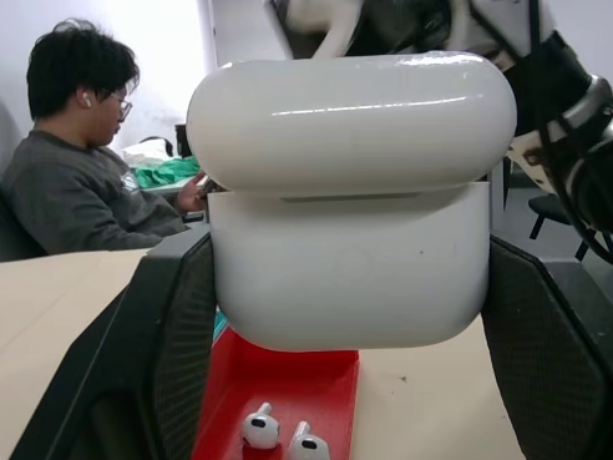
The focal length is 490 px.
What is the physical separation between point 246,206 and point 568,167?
0.257m

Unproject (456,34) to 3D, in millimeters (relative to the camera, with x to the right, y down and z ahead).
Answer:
(64, -83, 204)

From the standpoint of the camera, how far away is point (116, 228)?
3.008 feet

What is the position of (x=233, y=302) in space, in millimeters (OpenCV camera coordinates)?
(-13, 13, 89)

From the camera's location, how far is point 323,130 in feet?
0.242

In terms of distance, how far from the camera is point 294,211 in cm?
8.5

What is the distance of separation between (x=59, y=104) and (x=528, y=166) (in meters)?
0.899

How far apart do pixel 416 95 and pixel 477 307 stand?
0.040 meters

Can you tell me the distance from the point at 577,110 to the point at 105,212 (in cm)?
83.1

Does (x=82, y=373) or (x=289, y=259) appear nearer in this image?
(x=82, y=373)

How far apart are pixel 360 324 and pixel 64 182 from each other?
0.913 metres

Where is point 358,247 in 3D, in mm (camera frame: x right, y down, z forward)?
(9, 3, 83)

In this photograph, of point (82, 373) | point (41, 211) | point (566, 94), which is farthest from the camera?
point (41, 211)

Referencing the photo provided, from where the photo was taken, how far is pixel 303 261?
3.32 inches

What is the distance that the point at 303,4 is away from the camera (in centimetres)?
19.1

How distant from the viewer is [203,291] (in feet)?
0.279

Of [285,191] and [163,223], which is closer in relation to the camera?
[285,191]

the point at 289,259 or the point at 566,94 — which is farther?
the point at 566,94

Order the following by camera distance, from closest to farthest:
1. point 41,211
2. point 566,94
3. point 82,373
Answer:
point 82,373
point 566,94
point 41,211

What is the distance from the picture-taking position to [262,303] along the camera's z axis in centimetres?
8.6

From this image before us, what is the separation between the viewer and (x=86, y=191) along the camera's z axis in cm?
89.8

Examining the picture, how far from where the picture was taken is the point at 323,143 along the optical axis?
7.4 centimetres

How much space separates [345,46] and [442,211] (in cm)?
12.3
